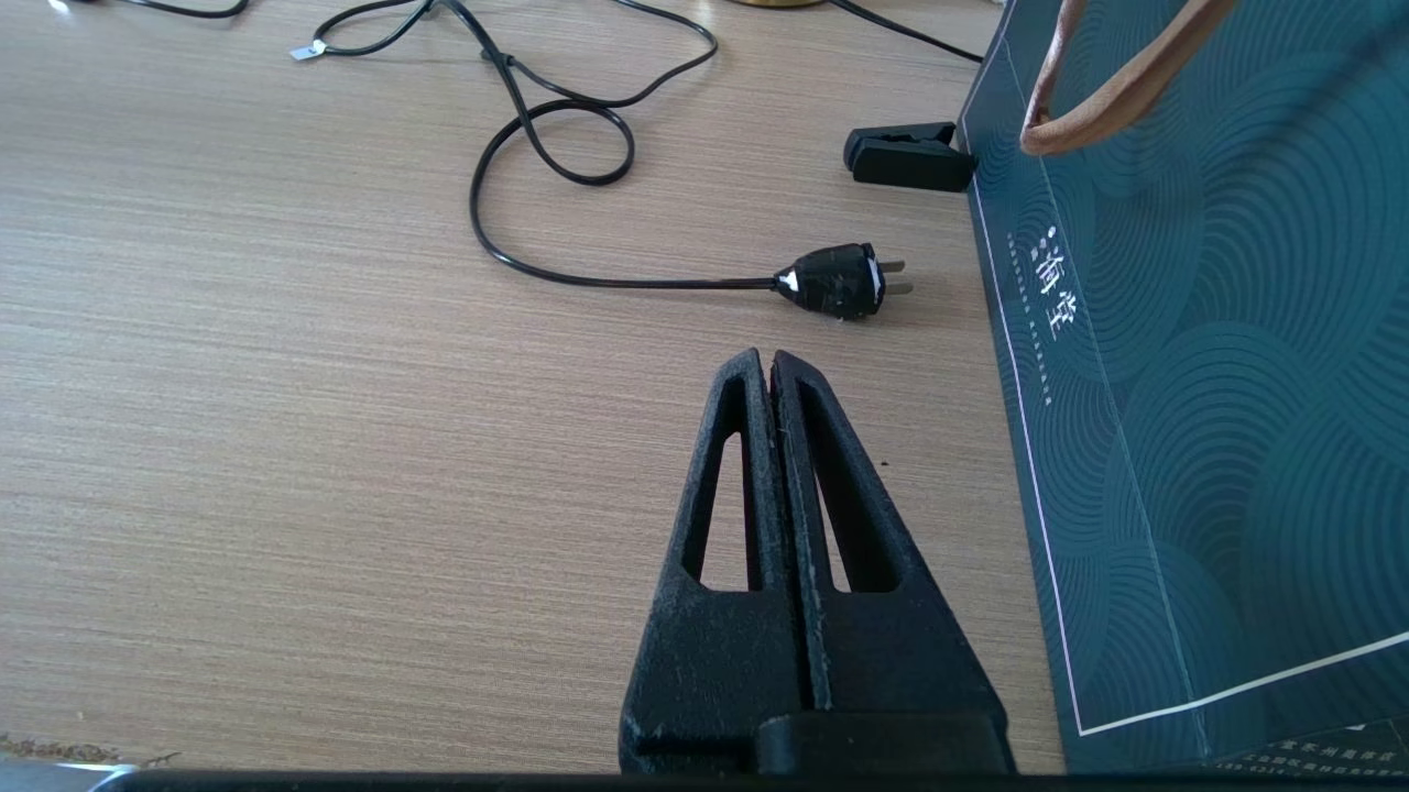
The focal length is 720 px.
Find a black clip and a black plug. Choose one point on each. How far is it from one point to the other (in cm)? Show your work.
Black clip: pixel (897, 155), depth ≈ 27.8 cm
Black plug: pixel (833, 284), depth ≈ 24.3 cm
Gap across the image ≈ 6.4 cm
Depth gap = 27.8 − 24.3 = 3.5 cm
Total distance = √(gap across the image² + depth gap²) = √(6.4² + 3.5²) = 7.3 cm
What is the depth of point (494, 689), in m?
0.190
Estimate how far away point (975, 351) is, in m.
0.253
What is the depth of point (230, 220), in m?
0.270
